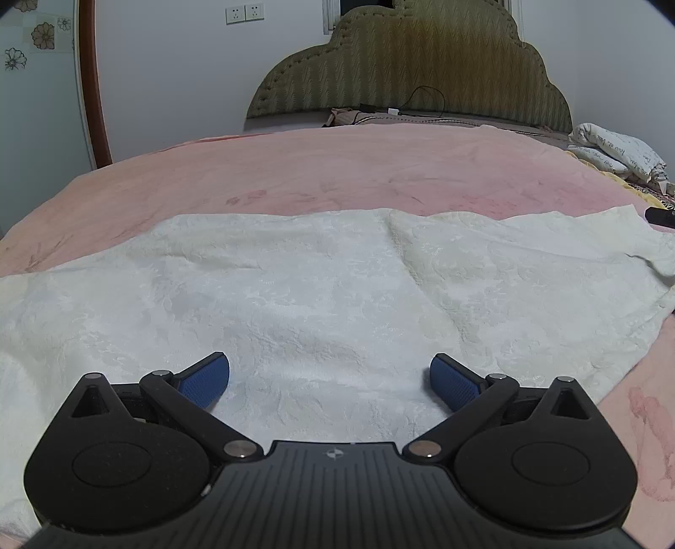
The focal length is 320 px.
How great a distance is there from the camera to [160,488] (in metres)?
0.043

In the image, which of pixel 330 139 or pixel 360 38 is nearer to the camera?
pixel 330 139

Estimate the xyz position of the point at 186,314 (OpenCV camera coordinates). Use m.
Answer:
(-0.077, 0.017, 0.151)

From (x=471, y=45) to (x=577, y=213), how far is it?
4.597 feet

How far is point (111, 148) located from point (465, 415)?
1558 mm

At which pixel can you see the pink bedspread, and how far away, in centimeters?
[295, 169], 36.2 centimeters

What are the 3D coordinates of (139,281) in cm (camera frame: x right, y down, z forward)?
(-12.4, 0.0, 17.3)

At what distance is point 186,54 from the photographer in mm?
951

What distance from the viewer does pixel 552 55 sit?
3.772 feet

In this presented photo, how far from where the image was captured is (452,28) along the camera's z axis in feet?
3.422

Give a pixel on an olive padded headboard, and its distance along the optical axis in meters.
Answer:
(413,72), 1.158 meters

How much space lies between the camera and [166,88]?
1.006m

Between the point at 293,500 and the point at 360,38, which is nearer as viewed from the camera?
the point at 293,500

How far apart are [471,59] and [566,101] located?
83.2 centimetres

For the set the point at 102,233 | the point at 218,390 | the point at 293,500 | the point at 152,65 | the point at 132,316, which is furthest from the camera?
the point at 152,65

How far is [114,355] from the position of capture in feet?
0.402

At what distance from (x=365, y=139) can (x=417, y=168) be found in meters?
0.171

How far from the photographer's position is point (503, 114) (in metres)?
1.328

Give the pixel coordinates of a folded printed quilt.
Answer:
(616, 154)

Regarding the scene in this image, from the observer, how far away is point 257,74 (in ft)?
3.583

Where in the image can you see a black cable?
[422, 105]
